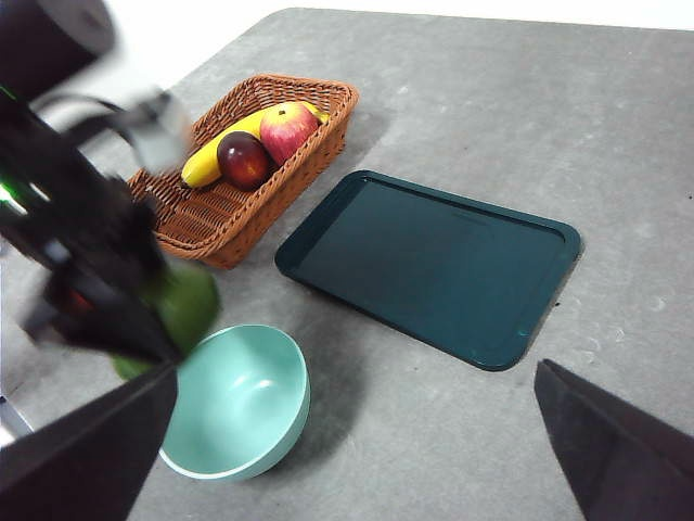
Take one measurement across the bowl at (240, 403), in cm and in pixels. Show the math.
Actual size ≈ 11.6 cm
Edges: (223, 480), (259, 324)
Size in the image = √((259 − 223)² + (480 − 324)²) = 160 px
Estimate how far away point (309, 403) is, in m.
0.37
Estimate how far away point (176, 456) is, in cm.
34.7
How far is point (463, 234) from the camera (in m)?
0.47
